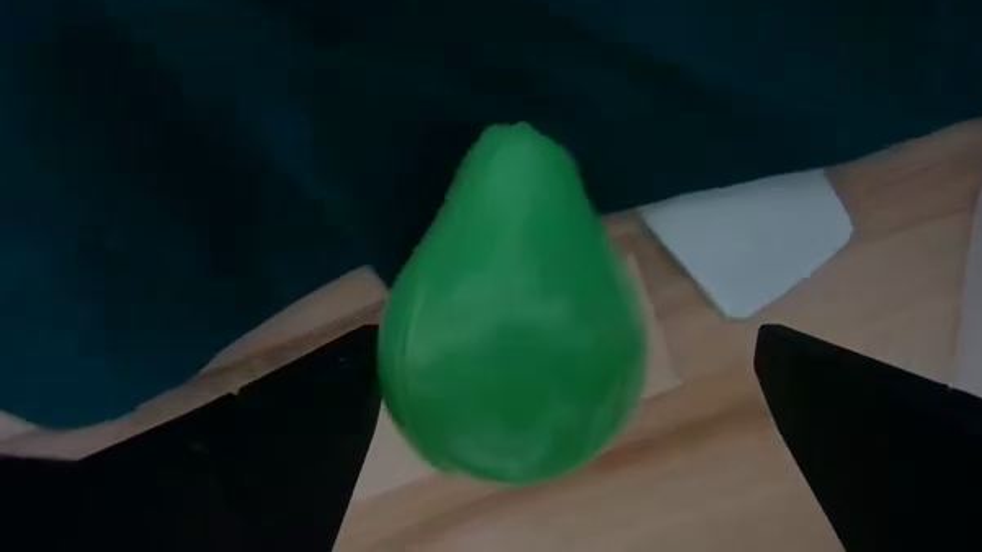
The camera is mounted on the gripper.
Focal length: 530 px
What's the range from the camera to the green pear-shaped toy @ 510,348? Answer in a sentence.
That's 0.086 metres.
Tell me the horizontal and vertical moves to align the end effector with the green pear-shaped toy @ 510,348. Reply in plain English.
Needs 0.013 metres to the left and 0.013 metres up to point at the green pear-shaped toy @ 510,348.
